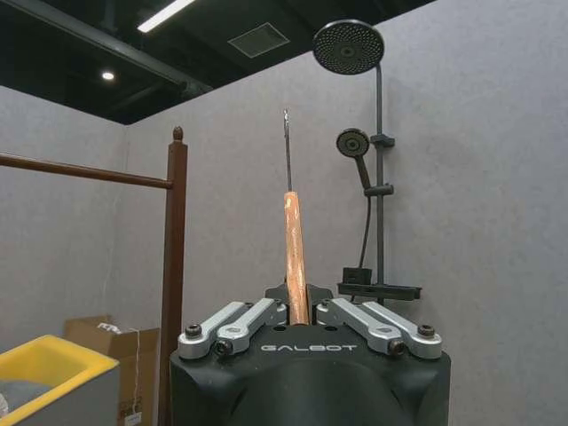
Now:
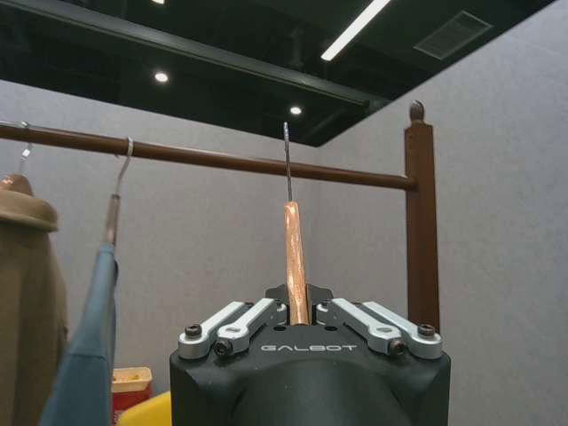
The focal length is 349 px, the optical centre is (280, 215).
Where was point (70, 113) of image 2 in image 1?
out of view
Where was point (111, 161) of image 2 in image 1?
out of view
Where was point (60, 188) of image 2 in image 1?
out of view
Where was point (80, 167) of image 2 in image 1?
out of view
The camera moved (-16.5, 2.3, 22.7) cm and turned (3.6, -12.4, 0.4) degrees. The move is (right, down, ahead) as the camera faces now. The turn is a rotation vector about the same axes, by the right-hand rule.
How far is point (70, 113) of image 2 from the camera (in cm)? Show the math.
Match in image 1: out of view, so can't triangulate
Estimated depth ≈ 108.9 cm
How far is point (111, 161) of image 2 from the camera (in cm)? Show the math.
Match in image 1: out of view, so can't triangulate
Estimated depth ≈ 118.3 cm
